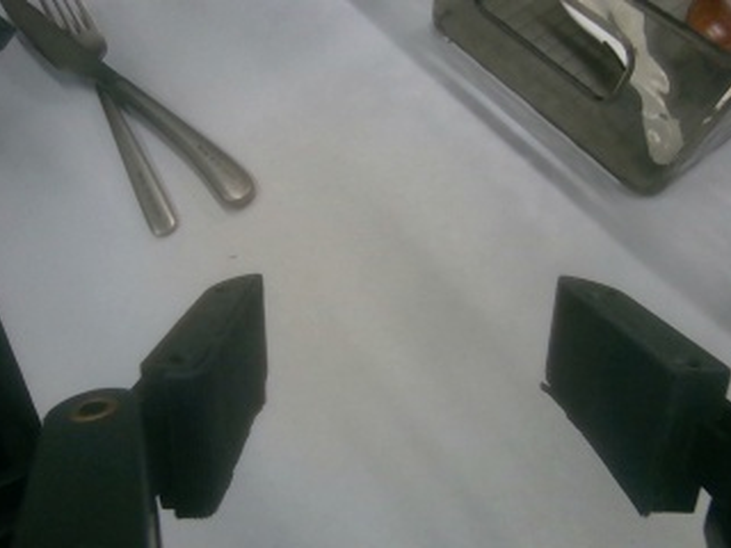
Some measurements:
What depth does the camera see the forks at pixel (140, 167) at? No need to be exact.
Maybe 25 cm.
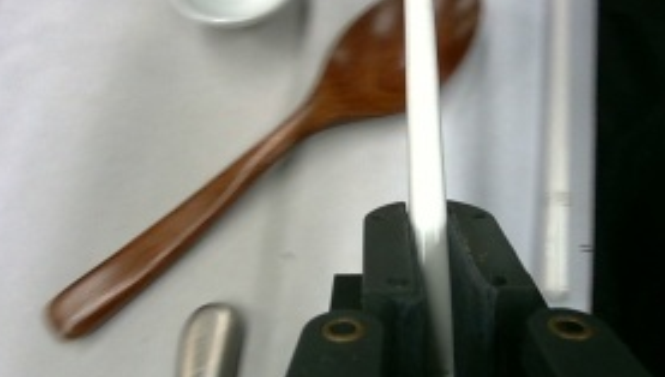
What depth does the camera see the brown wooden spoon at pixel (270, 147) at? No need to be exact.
Maybe 18 cm.
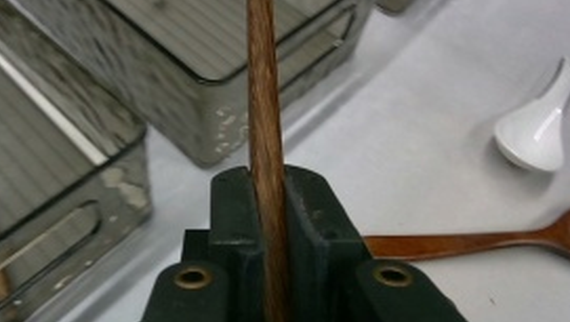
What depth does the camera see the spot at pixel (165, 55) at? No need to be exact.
Maybe 21 cm.
